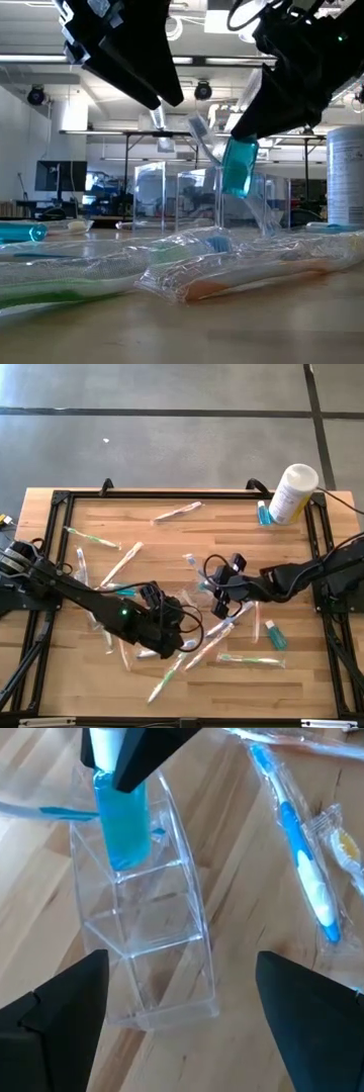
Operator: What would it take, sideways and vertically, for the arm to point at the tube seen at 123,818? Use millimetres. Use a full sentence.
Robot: Centering the claw on the tube seen at 123,818 means moving it 25 mm left and 43 mm up.
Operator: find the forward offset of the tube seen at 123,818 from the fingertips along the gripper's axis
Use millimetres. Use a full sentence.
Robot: Ignoring sideways offset, the tube seen at 123,818 is ahead of the fingertips along the tool axis by 93 mm.
